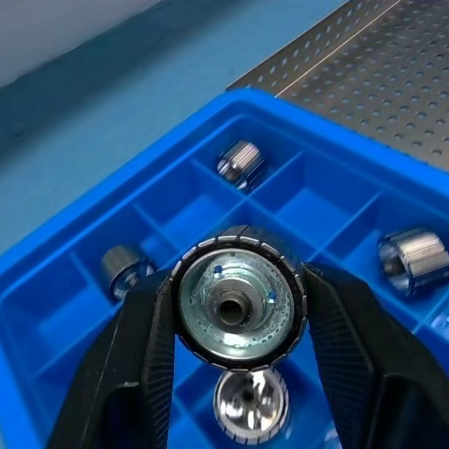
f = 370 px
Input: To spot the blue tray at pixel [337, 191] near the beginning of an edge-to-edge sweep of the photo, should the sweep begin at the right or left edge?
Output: Right.
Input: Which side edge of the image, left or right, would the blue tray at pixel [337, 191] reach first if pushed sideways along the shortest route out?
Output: Right.
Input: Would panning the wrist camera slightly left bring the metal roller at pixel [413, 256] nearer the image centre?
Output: No.
